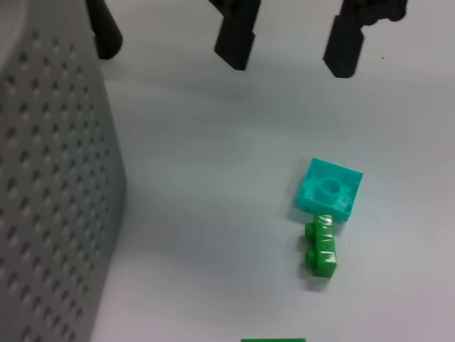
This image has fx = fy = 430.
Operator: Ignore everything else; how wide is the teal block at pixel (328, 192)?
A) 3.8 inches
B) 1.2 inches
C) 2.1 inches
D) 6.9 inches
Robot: B) 1.2 inches
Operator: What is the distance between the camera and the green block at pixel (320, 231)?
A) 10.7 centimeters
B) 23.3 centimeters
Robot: B) 23.3 centimeters
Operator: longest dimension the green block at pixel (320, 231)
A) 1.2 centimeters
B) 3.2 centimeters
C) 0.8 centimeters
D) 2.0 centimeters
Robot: B) 3.2 centimeters
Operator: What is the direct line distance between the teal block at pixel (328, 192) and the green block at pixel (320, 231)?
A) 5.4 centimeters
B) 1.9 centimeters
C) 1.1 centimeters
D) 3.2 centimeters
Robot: D) 3.2 centimeters
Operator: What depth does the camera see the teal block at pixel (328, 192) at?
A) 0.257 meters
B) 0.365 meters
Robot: A) 0.257 meters
